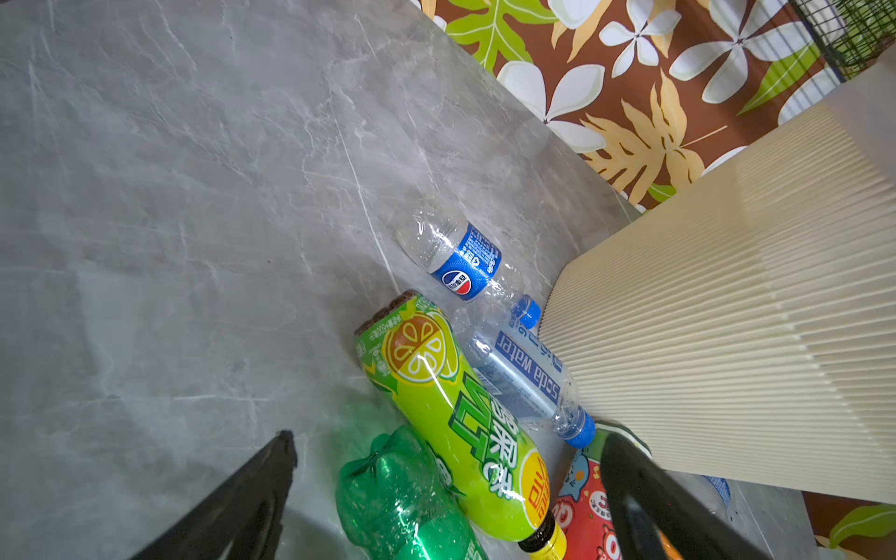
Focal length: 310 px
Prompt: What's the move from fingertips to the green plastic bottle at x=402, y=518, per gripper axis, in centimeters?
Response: left: 2.3; down: 10.3; forward: 3.9

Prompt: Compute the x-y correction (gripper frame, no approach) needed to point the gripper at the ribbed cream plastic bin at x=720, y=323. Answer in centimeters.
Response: right: 18.0; down: 2.9

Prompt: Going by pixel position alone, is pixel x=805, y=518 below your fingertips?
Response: yes

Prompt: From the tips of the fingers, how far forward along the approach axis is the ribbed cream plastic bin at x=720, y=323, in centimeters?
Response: 10.5

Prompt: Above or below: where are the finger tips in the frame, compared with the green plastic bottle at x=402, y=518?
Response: above

